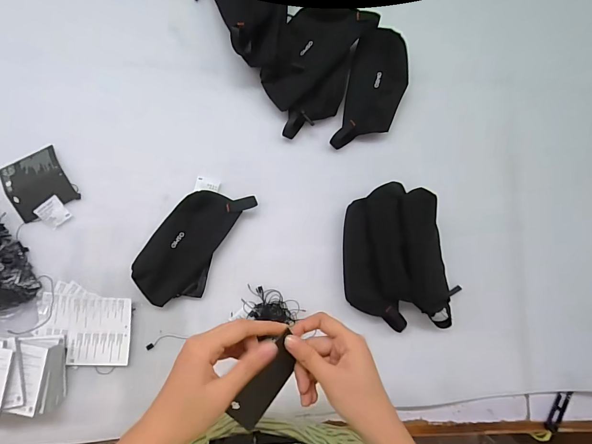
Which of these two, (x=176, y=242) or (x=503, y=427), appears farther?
(x=503, y=427)

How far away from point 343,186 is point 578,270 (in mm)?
596

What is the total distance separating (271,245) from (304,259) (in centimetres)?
5.9

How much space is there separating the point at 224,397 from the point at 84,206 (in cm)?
41.6

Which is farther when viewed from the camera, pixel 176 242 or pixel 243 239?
pixel 243 239

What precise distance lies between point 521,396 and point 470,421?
0.097 m

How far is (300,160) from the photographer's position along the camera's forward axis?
1.845ft

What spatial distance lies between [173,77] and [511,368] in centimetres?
74.9

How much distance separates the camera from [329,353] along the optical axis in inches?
13.32

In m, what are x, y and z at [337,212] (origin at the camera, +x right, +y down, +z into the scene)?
(0.069, -0.016, 0.550)

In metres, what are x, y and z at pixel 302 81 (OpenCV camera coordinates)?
(0.011, -0.232, 0.551)

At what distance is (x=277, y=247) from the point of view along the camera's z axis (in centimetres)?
54.7

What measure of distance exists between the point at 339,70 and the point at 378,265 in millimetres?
331

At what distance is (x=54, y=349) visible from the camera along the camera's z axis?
47.1cm

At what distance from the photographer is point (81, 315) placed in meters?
0.506

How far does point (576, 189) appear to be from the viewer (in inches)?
29.12

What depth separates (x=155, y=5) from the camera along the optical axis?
1.249 metres

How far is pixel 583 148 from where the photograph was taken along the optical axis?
722 millimetres

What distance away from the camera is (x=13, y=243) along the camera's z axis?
0.507 meters

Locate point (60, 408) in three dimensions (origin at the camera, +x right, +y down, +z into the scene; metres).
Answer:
(-0.349, 0.277, 0.495)
